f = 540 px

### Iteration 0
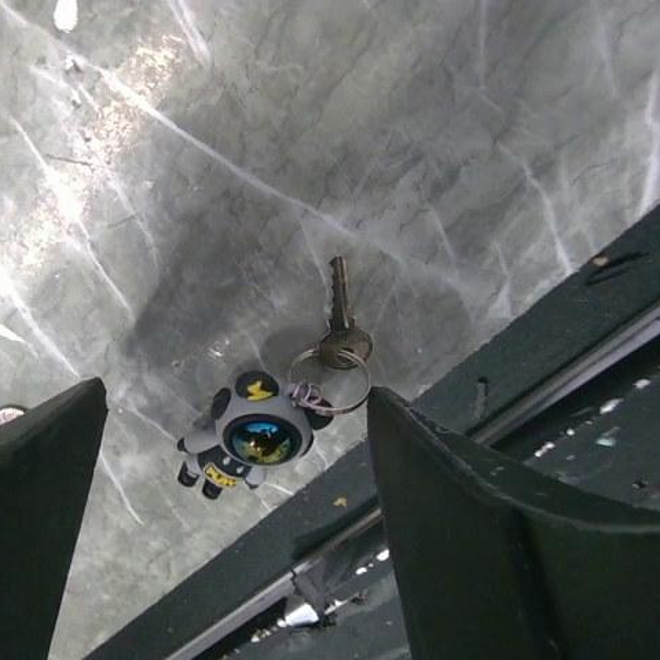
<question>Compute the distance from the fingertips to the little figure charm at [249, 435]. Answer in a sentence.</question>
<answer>The little figure charm at [249, 435] is located 1.2cm from the end effector's fingertips.</answer>

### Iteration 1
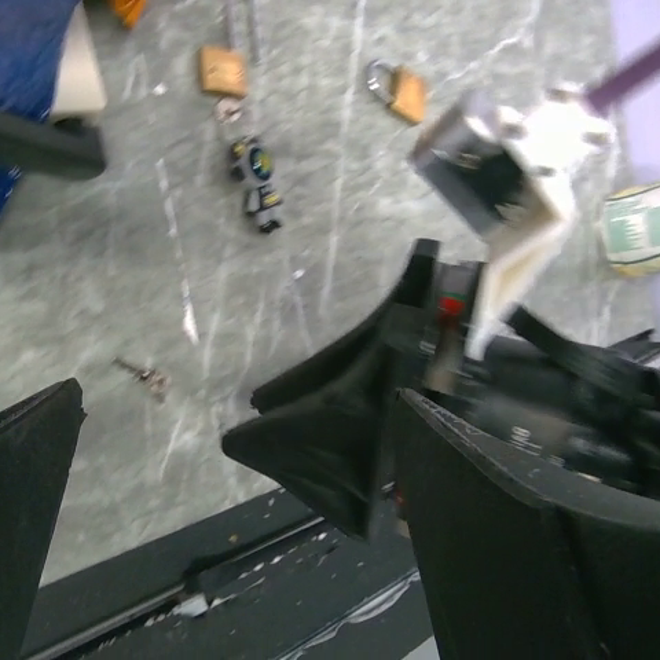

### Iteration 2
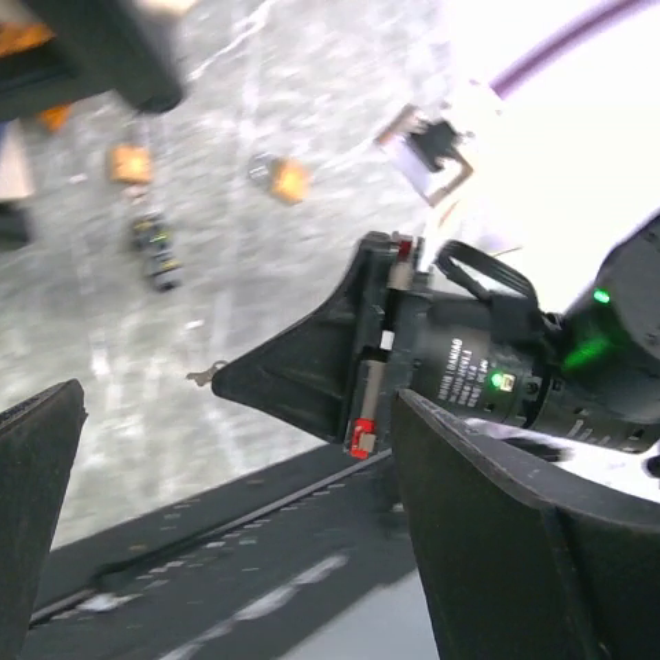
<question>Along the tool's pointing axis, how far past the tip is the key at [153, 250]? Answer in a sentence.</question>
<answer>Only counting the approach direction, the key at [153, 250] is forward of the fingertip plane by 24.3cm.</answer>
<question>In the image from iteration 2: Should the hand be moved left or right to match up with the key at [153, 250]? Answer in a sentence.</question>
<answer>In the photo, the key at [153, 250] is found to the left of the gripper.</answer>
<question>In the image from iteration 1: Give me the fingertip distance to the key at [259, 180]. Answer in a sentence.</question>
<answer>The key at [259, 180] is located 21.2cm from the end effector's fingertips.</answer>
